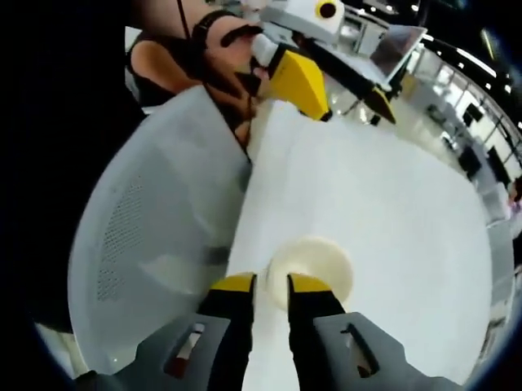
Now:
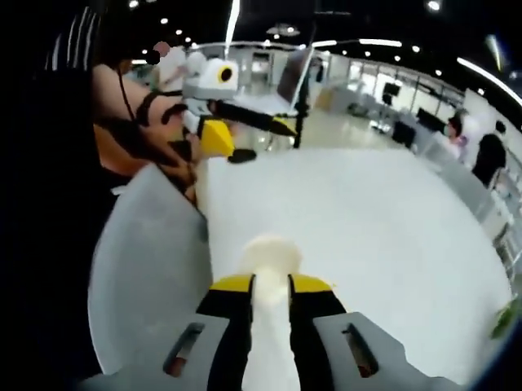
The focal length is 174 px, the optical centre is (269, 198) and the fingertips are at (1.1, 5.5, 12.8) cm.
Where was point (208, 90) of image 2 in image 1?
[298, 19]
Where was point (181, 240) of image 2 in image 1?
[215, 179]
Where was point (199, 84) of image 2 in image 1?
[287, 8]
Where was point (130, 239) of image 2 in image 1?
[151, 163]
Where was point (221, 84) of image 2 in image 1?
[318, 19]
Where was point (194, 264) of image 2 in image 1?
[223, 209]
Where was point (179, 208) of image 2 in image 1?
[224, 143]
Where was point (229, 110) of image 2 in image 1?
[320, 54]
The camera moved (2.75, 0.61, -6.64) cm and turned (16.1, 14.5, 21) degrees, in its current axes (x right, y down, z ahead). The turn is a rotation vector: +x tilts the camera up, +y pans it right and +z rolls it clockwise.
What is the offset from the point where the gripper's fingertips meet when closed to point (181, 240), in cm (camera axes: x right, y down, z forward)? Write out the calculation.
Same point in image 1: (215, 179)
Lens distortion: too large to triangulate
Estimated depth: about 28.4 cm
Right of the camera: about -16.2 cm
Down from the camera: about 7.7 cm
From the fingertips = (right, down, depth) - fingertips = (-16.2, 7.7, 28.4) - (1.1, 5.5, 12.8) = (-17.3, 2.2, 15.6) cm
Would the fingertips close on that exact spot? no
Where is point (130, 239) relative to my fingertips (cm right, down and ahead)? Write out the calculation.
Same point in image 1: (151, 163)
Lens distortion: too large to triangulate
Estimated depth: about 17.6 cm
Right of the camera: about -19.2 cm
Down from the camera: about 5.7 cm
From the fingertips = (right, down, depth) - fingertips = (-19.2, 5.7, 17.6) - (1.1, 5.5, 12.8) = (-20.3, 0.2, 4.8) cm
Would the fingertips close on that exact spot? no
